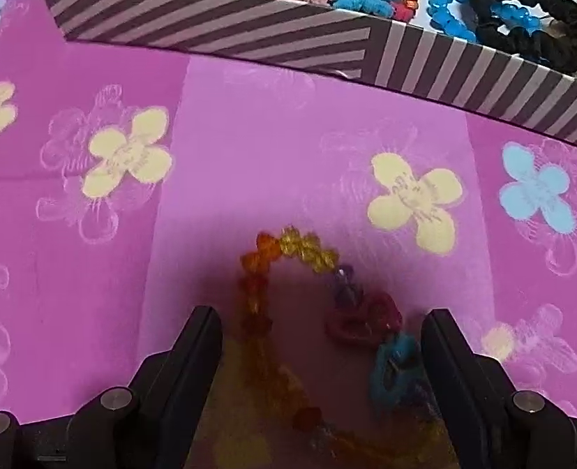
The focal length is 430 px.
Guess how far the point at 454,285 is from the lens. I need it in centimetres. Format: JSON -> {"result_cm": 13.5}
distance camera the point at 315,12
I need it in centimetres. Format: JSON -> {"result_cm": 13.3}
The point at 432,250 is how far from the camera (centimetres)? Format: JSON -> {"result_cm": 13.9}
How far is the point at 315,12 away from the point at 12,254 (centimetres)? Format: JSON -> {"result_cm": 14.0}
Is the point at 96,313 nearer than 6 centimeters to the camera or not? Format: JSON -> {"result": false}
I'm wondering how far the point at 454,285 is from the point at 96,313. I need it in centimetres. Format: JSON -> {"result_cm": 11.8}
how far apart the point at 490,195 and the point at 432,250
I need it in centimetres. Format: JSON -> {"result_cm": 3.4}
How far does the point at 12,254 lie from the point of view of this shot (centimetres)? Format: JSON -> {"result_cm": 13.6}
